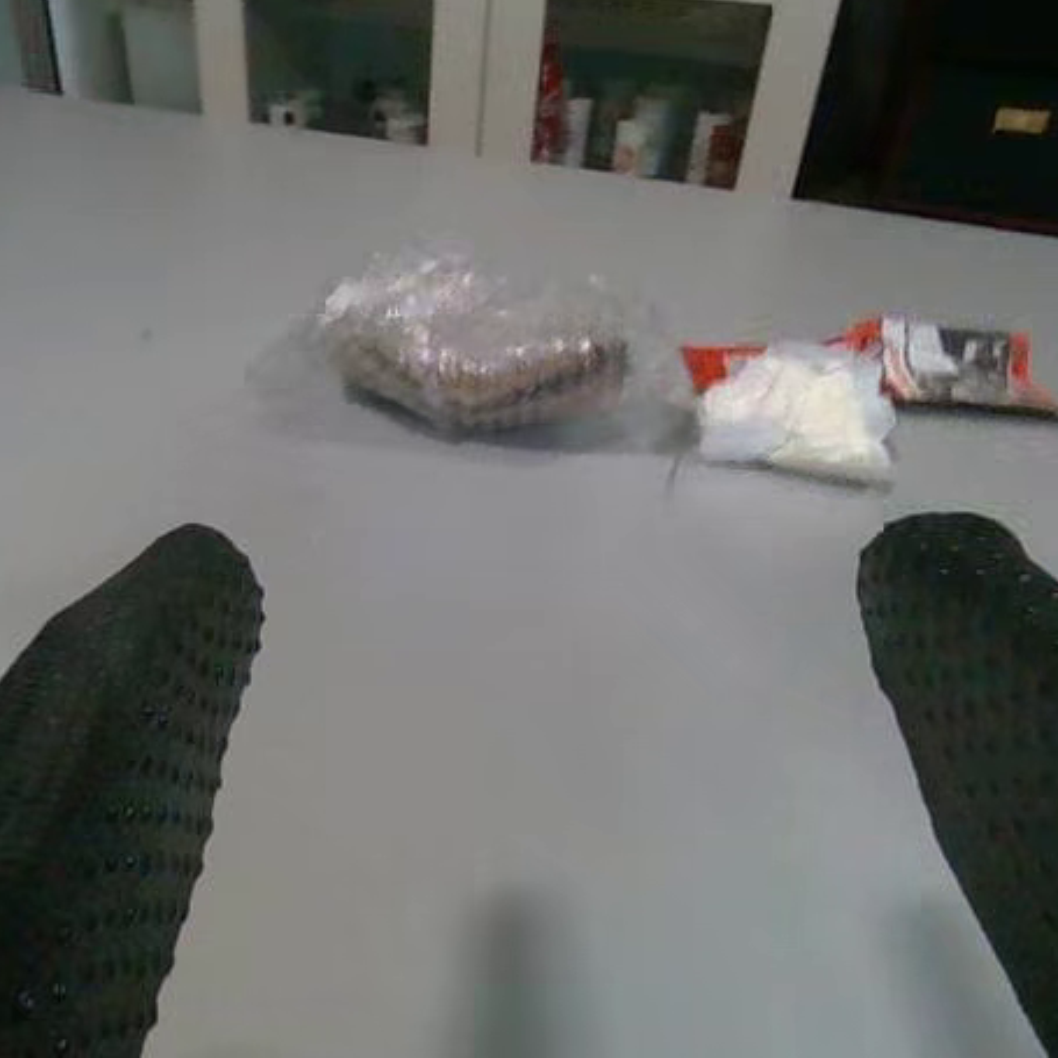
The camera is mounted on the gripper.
What length does the plastic bag @ [803, 408] have? Give it in centimeters. Answer in JSON.
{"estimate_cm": 7}

How far away from the viewer does the plastic bag @ [803, 408] sit? Give it in centimeters. Answer in JSON.
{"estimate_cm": 32}

